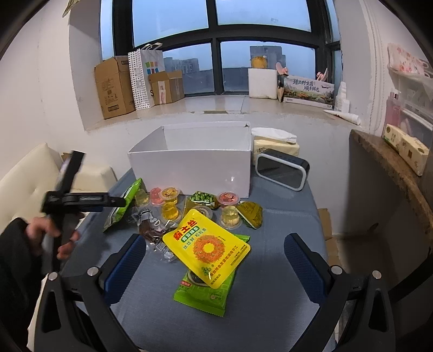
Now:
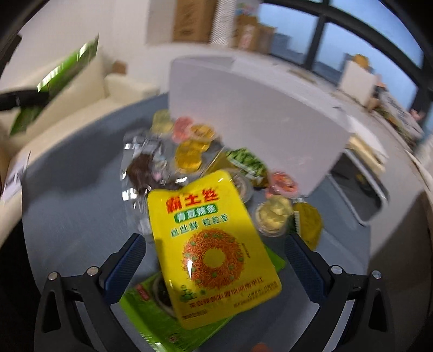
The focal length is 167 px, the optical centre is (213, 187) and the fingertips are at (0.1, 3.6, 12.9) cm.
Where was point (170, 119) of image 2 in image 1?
[146, 193]
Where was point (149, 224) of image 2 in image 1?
[169, 252]
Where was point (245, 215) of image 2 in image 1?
[214, 224]
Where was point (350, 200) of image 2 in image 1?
[281, 181]
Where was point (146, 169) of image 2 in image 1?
[150, 229]
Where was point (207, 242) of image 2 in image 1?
[202, 242]
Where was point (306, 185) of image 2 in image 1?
[241, 192]
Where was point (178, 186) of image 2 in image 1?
[173, 228]
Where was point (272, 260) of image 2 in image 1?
[239, 237]
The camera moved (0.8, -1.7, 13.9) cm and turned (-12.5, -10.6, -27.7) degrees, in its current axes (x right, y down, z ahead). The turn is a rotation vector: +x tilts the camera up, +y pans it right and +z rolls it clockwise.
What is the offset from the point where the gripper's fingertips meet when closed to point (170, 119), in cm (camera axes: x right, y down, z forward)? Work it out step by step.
Same point in image 1: (146, 193)
Lens distortion: too large to triangulate
Depth by eye ≈ 25.4 cm
Right of the camera ≈ -7.2 cm
Down from the camera ≈ -11.3 cm
From the fingertips = (right, down, depth) - fingertips = (-7.2, -11.3, 25.4) - (0.1, 3.6, 12.9) = (-7.3, -14.9, 12.5) cm
Would the fingertips close on that exact spot? no
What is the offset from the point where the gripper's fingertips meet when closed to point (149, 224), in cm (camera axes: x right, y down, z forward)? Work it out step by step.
Same point in image 1: (169, 252)
Lens distortion: too large to triangulate
Depth by eye ≈ 15.2 cm
Right of the camera ≈ -6.3 cm
Down from the camera ≈ 3.7 cm
From the fingertips = (right, down, depth) - fingertips = (-6.3, 3.7, 15.2) - (0.1, 3.6, 12.9) = (-6.4, 0.1, 2.3) cm
Would the fingertips close on that exact spot? no
